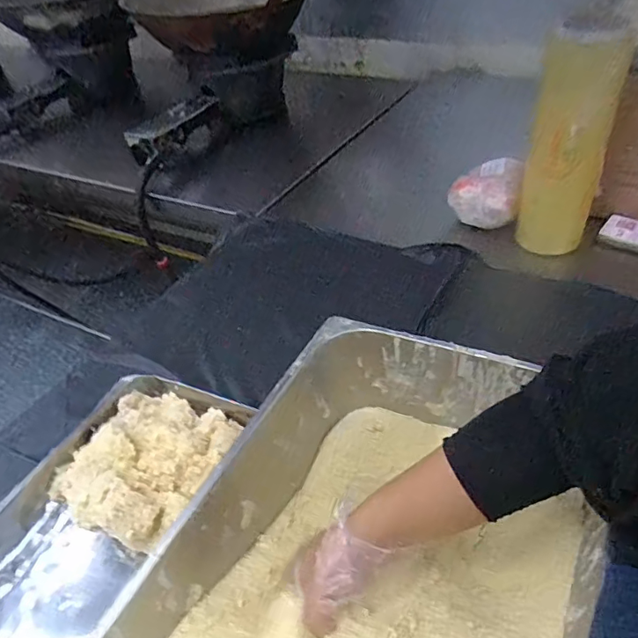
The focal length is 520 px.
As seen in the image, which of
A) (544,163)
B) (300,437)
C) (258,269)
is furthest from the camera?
(258,269)

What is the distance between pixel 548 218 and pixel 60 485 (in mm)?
840

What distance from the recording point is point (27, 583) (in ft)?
1.732

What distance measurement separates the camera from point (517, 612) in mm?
396

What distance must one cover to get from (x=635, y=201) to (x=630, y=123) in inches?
5.87

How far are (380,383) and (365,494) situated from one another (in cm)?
12.8

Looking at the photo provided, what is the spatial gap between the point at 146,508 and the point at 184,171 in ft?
3.262

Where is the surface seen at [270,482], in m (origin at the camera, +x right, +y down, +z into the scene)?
(-0.047, 0.163, 0.499)

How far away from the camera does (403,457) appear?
0.591 meters

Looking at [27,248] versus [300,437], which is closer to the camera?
[300,437]

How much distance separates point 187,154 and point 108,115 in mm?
438

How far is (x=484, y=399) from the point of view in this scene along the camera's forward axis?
53.7 centimetres

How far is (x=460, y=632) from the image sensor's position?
0.387 metres

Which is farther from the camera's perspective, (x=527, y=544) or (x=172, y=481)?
(x=172, y=481)

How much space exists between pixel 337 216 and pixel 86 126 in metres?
0.760

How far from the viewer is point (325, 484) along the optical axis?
0.564 m

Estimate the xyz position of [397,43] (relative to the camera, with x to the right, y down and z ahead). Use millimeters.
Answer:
(229, -771, 1574)

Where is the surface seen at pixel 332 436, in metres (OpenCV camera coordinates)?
(0.017, 0.140, 0.597)

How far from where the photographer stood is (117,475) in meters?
0.554

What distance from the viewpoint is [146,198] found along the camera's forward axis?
3.774ft

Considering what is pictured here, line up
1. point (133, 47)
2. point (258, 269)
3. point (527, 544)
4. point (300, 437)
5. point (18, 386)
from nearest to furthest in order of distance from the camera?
point (527, 544) → point (300, 437) → point (258, 269) → point (133, 47) → point (18, 386)

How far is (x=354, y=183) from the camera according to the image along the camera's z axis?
57.33 inches
